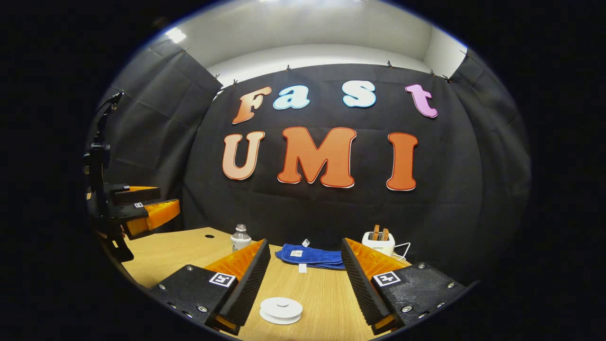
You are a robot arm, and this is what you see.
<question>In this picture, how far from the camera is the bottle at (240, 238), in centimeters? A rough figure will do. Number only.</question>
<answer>39</answer>
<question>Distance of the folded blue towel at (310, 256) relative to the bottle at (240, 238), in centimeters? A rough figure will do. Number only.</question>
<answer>35</answer>
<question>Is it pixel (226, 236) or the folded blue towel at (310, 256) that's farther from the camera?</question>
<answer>pixel (226, 236)</answer>
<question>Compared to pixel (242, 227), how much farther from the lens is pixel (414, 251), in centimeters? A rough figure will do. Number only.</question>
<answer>8</answer>
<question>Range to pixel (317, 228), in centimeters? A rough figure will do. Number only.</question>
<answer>69</answer>
